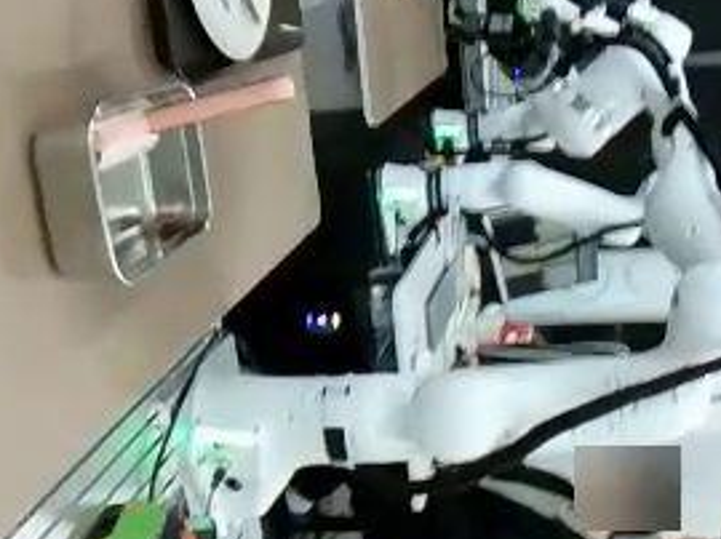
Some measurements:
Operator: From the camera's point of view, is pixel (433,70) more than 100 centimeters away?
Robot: Yes
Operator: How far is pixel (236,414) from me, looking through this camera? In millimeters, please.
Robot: Roughly 1179 millimeters
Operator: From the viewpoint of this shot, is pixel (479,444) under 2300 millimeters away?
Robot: Yes
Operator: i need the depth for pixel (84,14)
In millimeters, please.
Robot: Roughly 714 millimeters
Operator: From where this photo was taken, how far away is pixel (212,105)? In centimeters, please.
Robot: Roughly 66.8 centimeters
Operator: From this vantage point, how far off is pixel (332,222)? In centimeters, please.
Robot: Roughly 222.3 centimeters
